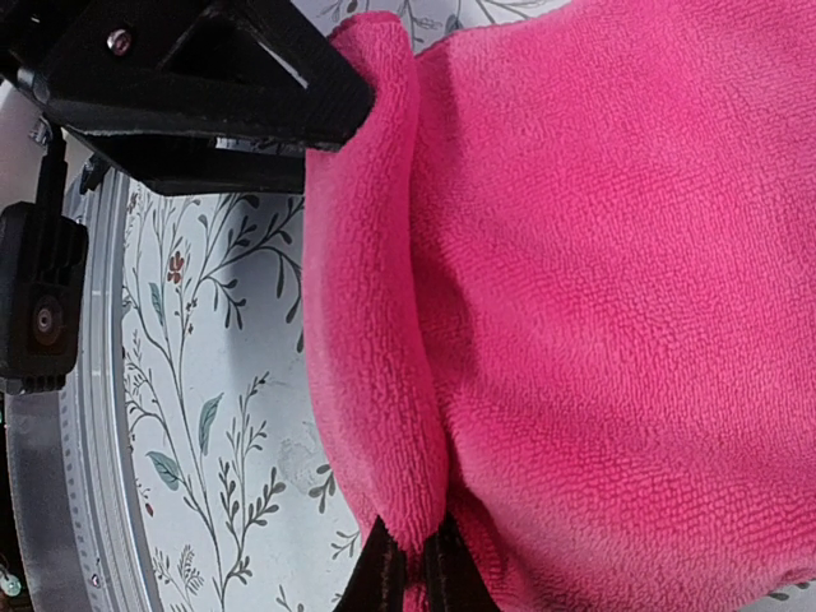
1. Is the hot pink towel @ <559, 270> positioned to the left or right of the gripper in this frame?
right
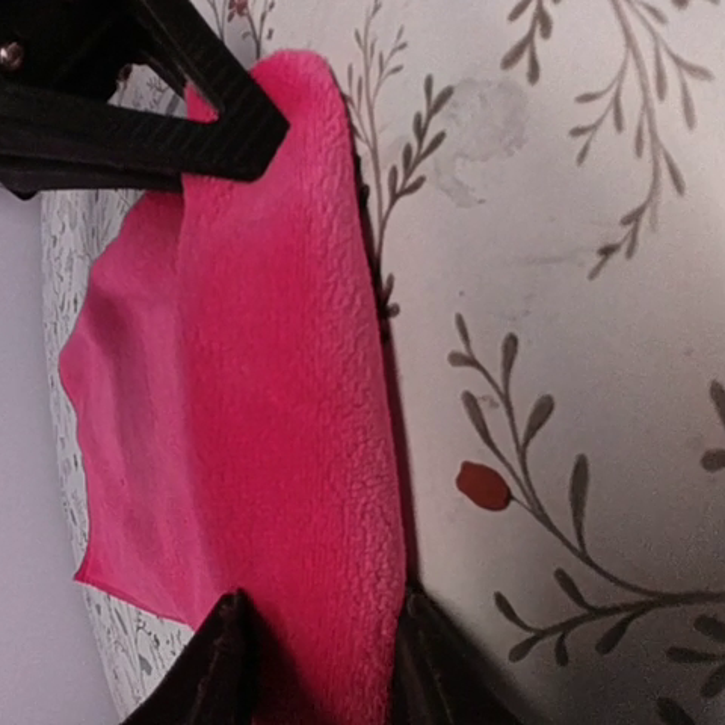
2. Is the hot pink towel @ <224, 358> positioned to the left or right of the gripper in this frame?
left
